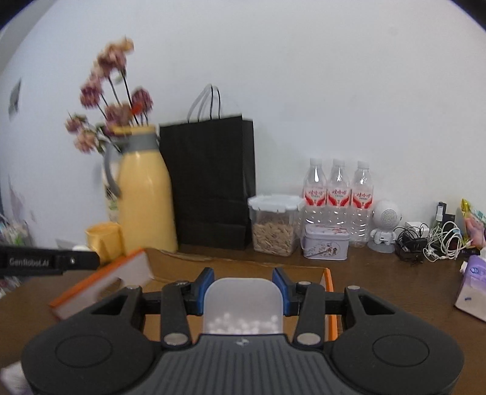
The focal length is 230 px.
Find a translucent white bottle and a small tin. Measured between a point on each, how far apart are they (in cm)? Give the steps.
Translucent white bottle: at (361, 200), depth ≈ 51.0 cm
Small tin: at (323, 242), depth ≈ 48.6 cm
Offset across the image ≈ 15.2 cm
Depth offset = 51.0 − 48.6 = 2.4 cm
Distance = √(offset across the image² + depth offset²) = √(15.2² + 2.4²) = 15.4 cm
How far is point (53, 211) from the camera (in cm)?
98.4
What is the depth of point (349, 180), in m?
0.548
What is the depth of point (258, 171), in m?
0.621
